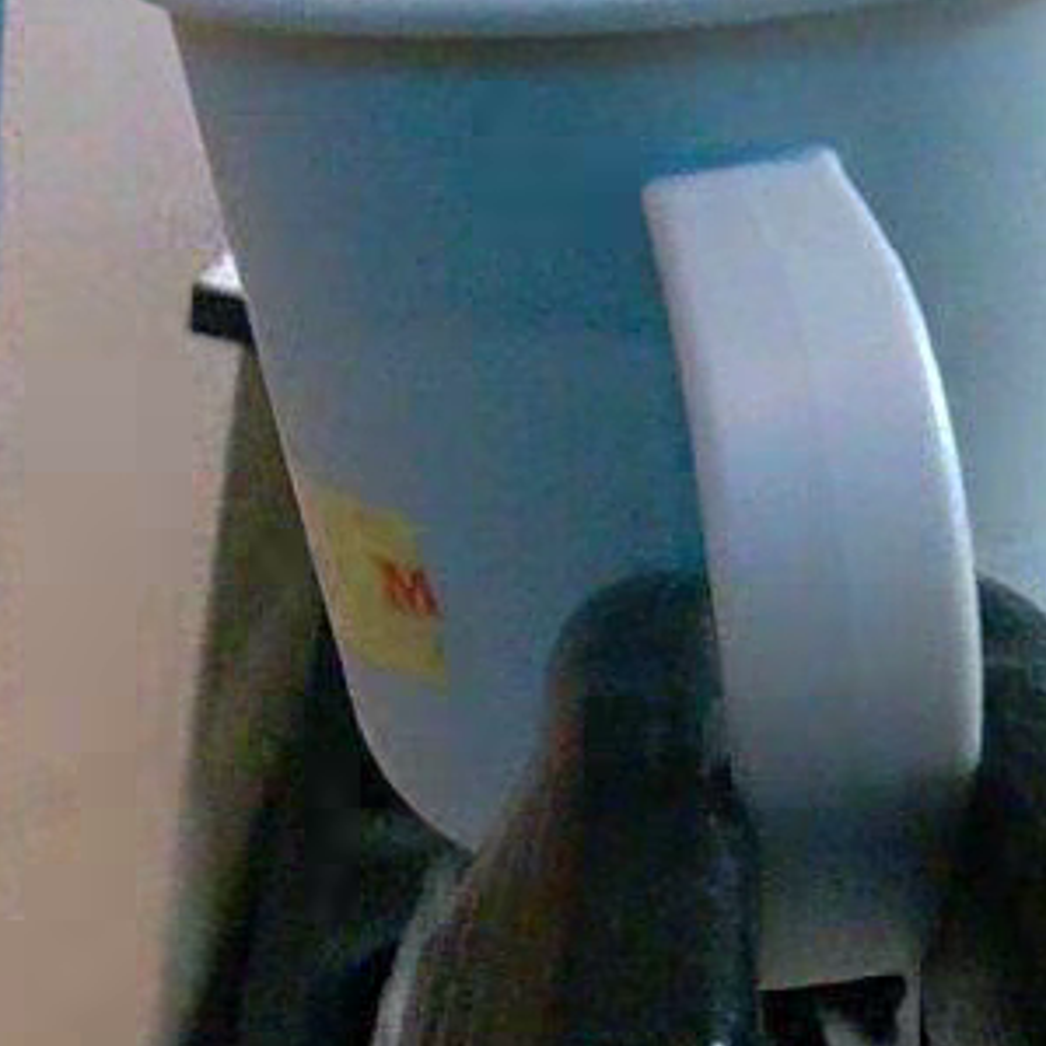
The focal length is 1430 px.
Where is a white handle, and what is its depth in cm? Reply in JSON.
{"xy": [841, 561], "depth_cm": 6.8}
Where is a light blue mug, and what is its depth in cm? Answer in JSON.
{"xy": [676, 169], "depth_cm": 8.5}
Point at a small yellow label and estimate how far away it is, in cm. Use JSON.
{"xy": [383, 596], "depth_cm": 12.1}
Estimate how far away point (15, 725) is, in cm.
61.2
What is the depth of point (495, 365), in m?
0.097
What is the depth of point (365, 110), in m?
0.090
